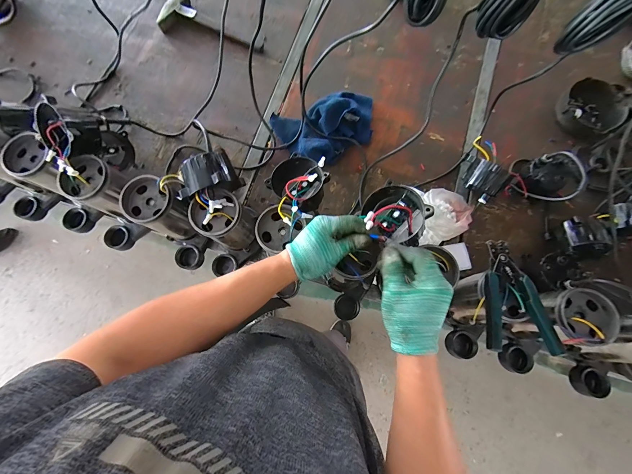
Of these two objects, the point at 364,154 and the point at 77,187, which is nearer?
the point at 77,187

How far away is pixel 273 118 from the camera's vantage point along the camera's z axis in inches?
28.81

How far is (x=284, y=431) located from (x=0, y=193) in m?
0.92

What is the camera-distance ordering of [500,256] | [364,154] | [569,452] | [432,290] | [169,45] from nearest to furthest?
[432,290] → [500,256] → [364,154] → [169,45] → [569,452]

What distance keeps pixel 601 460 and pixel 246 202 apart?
179.3cm

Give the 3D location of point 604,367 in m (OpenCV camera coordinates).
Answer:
(0.556, 0.251, 0.539)

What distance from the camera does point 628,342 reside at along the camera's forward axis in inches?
18.50

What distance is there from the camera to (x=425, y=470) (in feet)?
0.99

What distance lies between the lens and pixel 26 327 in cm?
137.5

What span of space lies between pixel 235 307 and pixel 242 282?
3.5 centimetres

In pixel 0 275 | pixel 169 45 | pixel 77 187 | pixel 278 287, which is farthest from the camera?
pixel 0 275

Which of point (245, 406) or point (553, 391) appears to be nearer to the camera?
point (245, 406)

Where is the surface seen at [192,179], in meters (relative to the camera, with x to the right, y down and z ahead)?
(-0.211, -0.097, 0.475)

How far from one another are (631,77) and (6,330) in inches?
101.12

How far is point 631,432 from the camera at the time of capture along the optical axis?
1.17 metres

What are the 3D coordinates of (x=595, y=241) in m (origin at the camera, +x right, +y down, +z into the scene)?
(0.556, 0.009, 0.557)

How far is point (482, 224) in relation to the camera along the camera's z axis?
0.66m

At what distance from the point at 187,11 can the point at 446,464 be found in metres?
1.15

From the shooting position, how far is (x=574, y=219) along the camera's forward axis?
1.904 ft

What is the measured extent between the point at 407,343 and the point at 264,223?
30.8cm

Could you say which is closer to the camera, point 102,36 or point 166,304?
point 166,304

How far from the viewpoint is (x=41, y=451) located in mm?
177

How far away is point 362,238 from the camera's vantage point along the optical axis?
1.352ft
